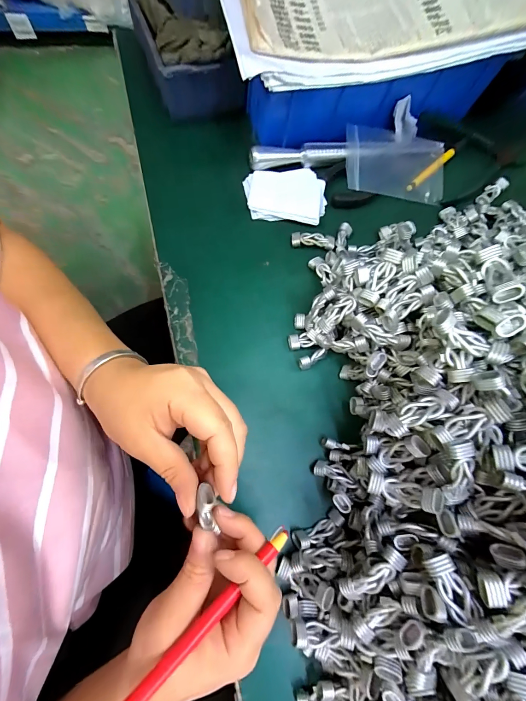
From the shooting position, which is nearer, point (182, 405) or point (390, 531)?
point (182, 405)

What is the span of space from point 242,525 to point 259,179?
33.7 cm

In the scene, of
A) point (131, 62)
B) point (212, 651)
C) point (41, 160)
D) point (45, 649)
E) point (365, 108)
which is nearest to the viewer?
point (212, 651)

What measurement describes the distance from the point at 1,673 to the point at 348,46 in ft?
1.638

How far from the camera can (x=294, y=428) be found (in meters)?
0.269

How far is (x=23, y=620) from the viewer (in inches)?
6.31

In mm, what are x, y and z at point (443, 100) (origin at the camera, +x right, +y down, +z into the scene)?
(204, -280, 359)

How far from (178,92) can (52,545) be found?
1.434ft

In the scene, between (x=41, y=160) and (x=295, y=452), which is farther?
(x=41, y=160)

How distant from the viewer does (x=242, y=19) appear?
0.276 meters

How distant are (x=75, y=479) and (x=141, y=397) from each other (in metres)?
0.098

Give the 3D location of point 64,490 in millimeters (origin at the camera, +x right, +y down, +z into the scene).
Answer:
(-139, 98, 199)

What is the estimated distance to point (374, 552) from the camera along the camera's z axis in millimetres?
189

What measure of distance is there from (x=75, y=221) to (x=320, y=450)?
1.319 metres

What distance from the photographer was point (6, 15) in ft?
4.623

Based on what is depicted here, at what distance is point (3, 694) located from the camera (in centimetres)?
14.1

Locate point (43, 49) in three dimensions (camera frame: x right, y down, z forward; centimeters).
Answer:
(-110.4, -149.9, 156.1)

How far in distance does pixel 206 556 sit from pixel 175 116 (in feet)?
1.478

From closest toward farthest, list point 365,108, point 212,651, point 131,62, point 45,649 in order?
1. point 212,651
2. point 45,649
3. point 365,108
4. point 131,62

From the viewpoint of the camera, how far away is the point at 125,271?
1.092 m

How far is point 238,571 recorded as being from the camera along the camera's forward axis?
164 mm

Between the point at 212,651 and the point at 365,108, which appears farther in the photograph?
the point at 365,108

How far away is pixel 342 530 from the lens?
0.235m
